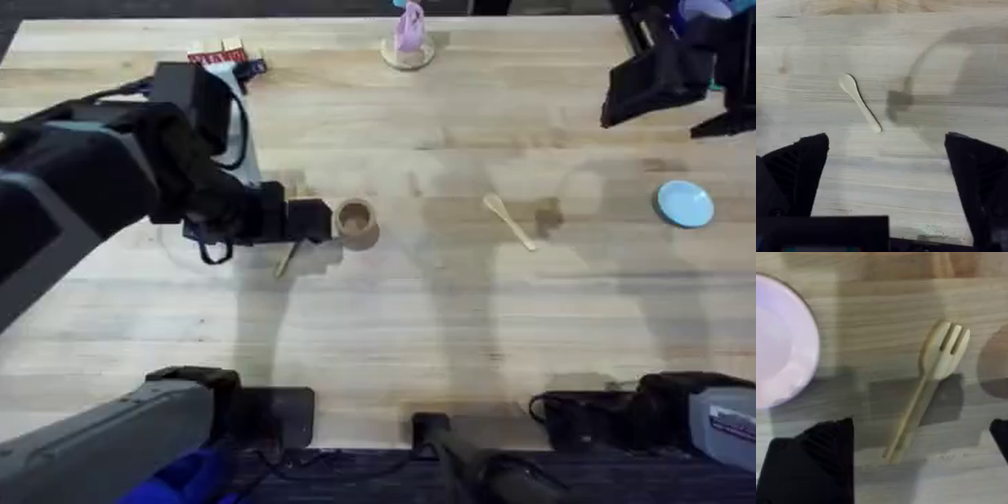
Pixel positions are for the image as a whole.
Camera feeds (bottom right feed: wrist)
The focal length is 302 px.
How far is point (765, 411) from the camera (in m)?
0.207
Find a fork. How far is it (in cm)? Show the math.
Position in the image: (927, 384)
Edge pixels: (887, 461), (956, 324)
Size in pixels = sqrt((956 - 887)^2 + (461 - 324)^2) = 153 px
Real size: about 11.5 cm
Distance from the camera = focal length * real size / size in pixels = 302 * 11.5 / 153 = 22.7 cm
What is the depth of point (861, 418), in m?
0.221
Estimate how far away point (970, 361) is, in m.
0.217
